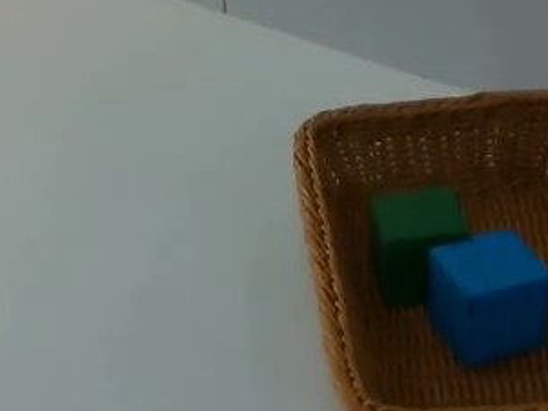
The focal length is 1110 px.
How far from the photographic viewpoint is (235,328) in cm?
67.6

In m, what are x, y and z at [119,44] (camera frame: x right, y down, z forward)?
(-0.136, -0.141, 0.982)

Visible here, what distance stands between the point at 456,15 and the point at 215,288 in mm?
296

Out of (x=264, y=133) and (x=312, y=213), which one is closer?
(x=312, y=213)

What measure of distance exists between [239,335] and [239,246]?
0.287 ft

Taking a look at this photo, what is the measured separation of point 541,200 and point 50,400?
343 mm

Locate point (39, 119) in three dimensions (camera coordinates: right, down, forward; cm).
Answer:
(-18.8, -6.9, 88.9)

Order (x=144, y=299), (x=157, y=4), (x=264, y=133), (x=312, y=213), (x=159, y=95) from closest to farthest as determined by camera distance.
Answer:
1. (x=312, y=213)
2. (x=144, y=299)
3. (x=264, y=133)
4. (x=159, y=95)
5. (x=157, y=4)

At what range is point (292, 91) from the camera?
2.953 feet

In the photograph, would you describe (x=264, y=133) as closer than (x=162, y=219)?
No

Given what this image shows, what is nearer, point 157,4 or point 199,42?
point 199,42

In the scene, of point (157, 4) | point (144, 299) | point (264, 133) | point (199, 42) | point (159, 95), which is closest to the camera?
point (144, 299)

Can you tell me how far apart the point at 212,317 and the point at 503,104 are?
237 millimetres

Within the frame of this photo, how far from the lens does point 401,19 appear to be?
88.6cm

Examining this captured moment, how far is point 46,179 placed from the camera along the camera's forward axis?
819 mm

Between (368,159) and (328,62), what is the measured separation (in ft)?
0.670

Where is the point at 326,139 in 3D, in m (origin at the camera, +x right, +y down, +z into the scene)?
(0.034, -0.043, 0.736)

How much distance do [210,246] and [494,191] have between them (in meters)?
0.193

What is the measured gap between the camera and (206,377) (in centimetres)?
64.2

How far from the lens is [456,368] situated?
2.047 ft

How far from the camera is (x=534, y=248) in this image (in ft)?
2.315

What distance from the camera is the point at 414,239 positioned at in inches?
25.11

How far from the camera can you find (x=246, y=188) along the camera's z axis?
795 mm
